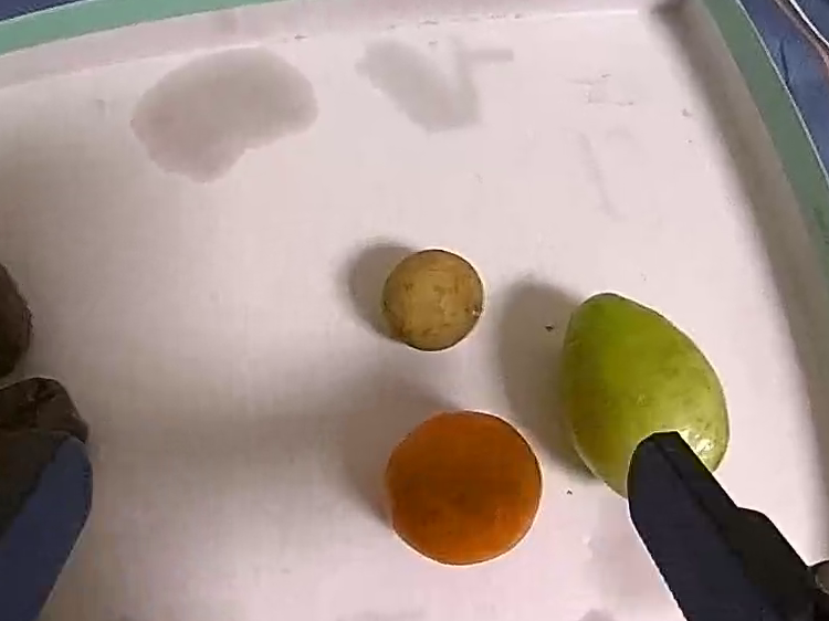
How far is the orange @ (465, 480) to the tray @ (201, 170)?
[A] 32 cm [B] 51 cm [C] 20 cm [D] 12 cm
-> [D]
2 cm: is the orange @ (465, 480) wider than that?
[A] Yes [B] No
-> [A]
